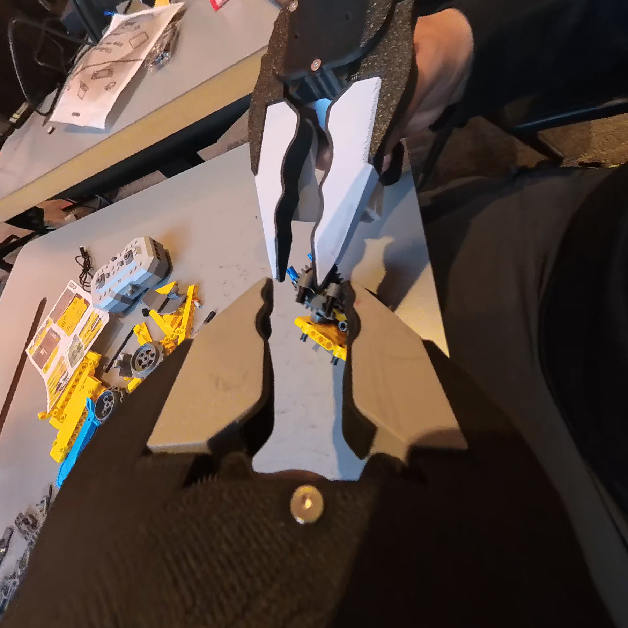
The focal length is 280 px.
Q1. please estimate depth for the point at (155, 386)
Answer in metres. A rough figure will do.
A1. About 0.08 m from the camera.

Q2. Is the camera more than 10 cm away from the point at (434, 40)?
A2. yes

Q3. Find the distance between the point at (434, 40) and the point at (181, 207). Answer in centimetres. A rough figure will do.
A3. Roughly 34 cm in a straight line.

